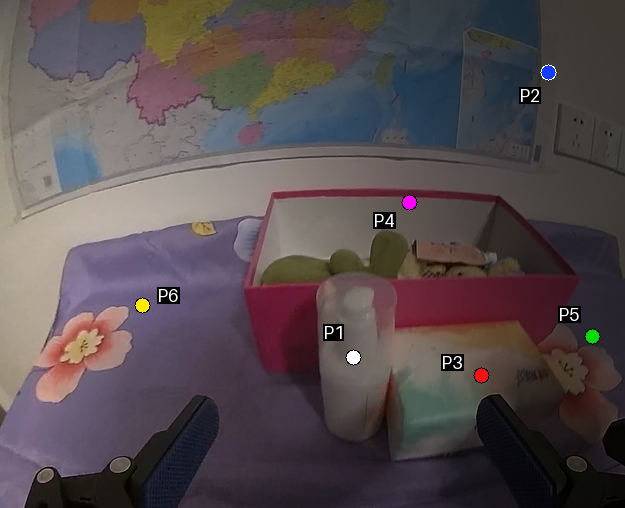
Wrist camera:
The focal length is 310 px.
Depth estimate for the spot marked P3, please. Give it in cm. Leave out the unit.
17.4

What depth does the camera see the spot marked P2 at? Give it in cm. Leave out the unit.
31.6

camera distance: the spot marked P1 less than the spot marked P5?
yes

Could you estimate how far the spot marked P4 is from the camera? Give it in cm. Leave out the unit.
36.0

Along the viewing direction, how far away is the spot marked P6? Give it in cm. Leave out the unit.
37.1

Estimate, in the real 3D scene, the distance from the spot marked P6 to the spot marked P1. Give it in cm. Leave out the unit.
32.3

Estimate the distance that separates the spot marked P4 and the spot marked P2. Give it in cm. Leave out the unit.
32.6

